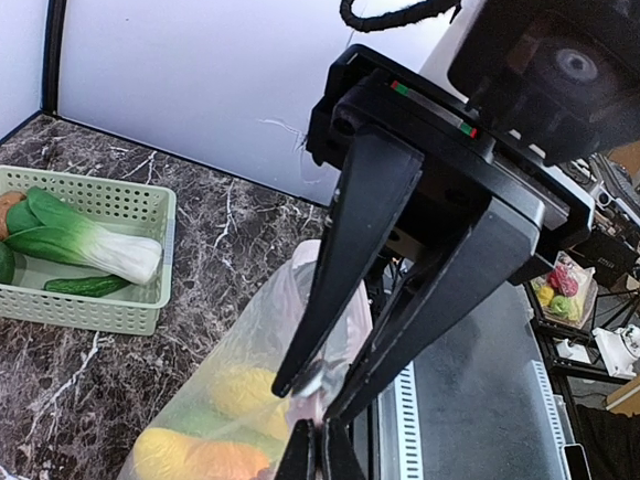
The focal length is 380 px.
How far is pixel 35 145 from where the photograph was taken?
568 mm

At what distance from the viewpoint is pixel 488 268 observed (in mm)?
97

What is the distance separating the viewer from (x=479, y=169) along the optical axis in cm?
10.2

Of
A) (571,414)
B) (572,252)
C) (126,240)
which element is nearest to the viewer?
(126,240)

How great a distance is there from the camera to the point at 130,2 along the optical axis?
565 mm

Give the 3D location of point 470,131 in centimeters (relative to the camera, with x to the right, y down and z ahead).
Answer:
(4.7, -3.3, 10.8)

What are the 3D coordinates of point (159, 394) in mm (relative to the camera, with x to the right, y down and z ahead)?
(-188, 183, 393)

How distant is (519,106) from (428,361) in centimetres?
59.2

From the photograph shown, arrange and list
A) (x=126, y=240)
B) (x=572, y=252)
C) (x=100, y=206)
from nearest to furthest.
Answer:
(x=126, y=240) → (x=100, y=206) → (x=572, y=252)

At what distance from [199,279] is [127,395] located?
20.7 centimetres

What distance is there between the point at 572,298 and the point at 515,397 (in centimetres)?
78.5

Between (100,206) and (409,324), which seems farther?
(100,206)

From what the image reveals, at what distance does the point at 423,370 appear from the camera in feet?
1.899

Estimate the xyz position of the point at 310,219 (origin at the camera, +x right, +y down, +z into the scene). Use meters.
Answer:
(-0.018, -0.041, 0.743)

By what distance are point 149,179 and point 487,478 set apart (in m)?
0.764

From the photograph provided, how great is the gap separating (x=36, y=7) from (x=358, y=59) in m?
0.784

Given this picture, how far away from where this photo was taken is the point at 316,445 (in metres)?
0.080

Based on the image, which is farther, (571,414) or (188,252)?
(571,414)

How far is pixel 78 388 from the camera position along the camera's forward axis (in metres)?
0.350

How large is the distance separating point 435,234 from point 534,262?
0.039 metres

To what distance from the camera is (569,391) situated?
2.248 ft

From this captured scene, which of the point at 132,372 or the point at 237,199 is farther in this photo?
the point at 237,199

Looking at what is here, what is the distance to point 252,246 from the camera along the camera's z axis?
0.628m
